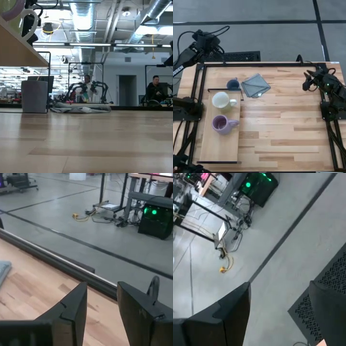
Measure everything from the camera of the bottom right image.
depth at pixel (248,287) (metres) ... 0.1
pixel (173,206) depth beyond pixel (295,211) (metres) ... 0.5
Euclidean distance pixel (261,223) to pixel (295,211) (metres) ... 0.6
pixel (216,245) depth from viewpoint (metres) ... 3.1
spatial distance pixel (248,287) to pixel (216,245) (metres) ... 3.1
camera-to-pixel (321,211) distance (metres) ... 1.6
